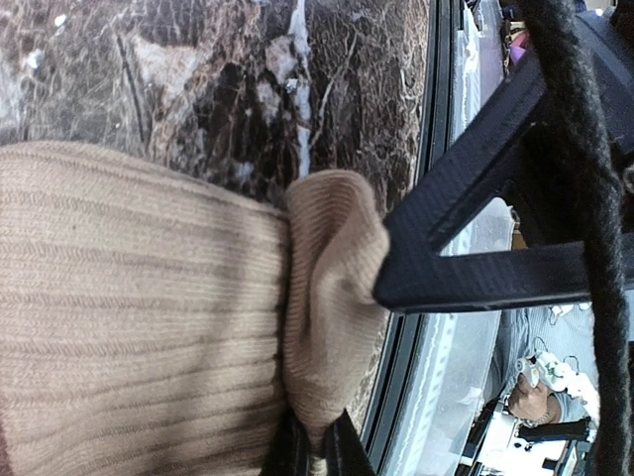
Taking 5 centimeters as the threshold, is point (317, 156) beyond it from the camera? yes
Taking 20 centimeters as the threshold, is point (348, 67) beyond it from the camera? no
Taking 20 centimeters as the threshold, is point (440, 204) beyond it from the camera? no
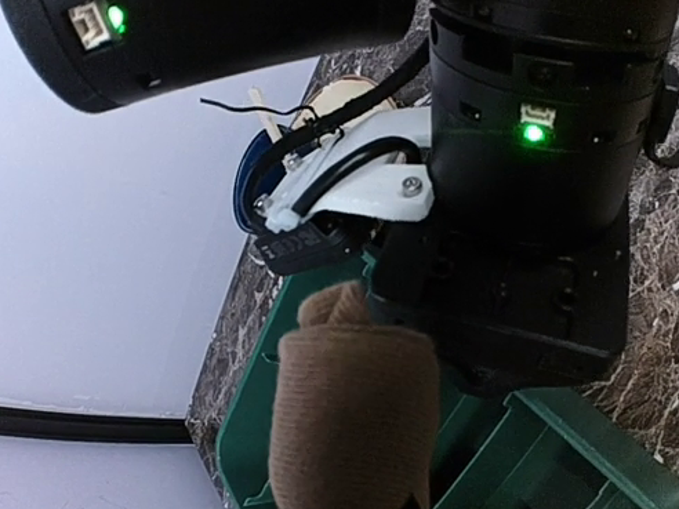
Taking 10 centimeters as the threshold, is point (583, 98) beyond it from the camera? no
Taking 20 centimeters as the threshold, is point (228, 304) beyond it from the camera? yes
Taking 100 centimeters as the threshold, is point (169, 168) beyond it from the camera? no
